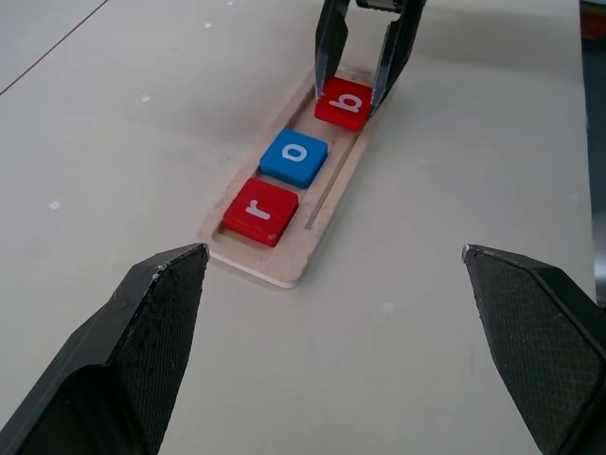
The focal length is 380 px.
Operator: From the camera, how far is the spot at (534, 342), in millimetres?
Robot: 72 millimetres
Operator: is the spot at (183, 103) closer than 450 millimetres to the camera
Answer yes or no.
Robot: yes
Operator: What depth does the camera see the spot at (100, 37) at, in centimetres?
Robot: 30.0 centimetres
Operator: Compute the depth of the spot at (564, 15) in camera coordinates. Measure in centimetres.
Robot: 32.0 centimetres
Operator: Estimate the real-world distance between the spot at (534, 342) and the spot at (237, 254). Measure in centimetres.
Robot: 14.9 centimetres
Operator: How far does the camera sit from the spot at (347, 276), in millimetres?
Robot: 194 millimetres
